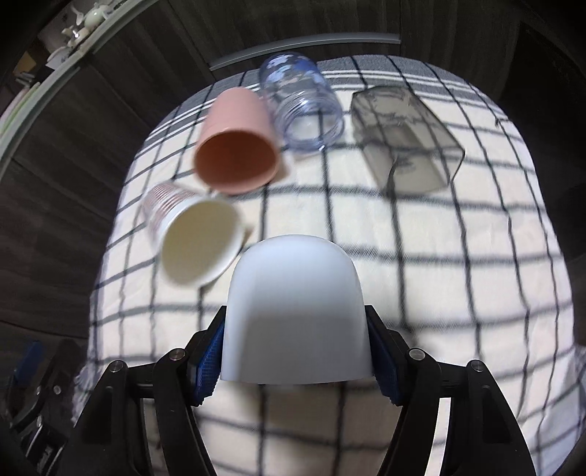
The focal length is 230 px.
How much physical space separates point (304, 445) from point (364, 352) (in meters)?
0.12

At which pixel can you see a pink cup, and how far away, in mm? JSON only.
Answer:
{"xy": [236, 146], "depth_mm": 190}

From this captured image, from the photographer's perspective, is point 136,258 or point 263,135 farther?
point 136,258

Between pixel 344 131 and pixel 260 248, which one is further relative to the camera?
pixel 344 131

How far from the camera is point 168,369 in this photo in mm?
62

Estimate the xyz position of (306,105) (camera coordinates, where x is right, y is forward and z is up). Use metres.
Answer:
(0.008, 0.162, 0.124)

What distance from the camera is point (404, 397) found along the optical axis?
0.06 metres

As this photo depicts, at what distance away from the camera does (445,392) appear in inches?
2.28

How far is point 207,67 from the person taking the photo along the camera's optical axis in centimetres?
50.5

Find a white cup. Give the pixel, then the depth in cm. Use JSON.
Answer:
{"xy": [295, 307], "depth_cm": 7.9}

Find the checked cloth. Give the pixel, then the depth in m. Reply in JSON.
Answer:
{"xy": [421, 264], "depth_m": 0.153}

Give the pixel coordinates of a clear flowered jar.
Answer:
(301, 102)

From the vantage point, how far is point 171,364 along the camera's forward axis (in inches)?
2.53

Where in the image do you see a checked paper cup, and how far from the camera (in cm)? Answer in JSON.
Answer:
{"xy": [193, 238], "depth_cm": 15.4}

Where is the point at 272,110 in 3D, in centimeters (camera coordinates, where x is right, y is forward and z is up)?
(-2.2, 17.6, 12.8)

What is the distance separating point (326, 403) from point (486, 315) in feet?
0.46

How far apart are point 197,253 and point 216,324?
0.294ft

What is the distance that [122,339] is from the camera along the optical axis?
0.19 m

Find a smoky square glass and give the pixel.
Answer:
(407, 135)

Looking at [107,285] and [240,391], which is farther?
[107,285]

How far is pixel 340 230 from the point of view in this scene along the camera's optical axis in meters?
0.18

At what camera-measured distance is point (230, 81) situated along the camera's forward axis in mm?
305

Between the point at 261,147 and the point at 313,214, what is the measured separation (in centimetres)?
7.7
